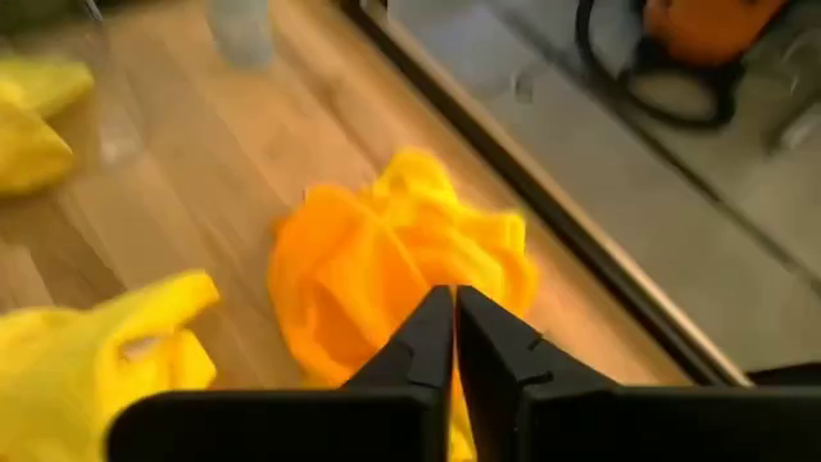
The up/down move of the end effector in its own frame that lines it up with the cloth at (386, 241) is 5.6 cm down.
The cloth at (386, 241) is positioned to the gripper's left.
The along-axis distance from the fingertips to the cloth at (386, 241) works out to 18.1 cm.
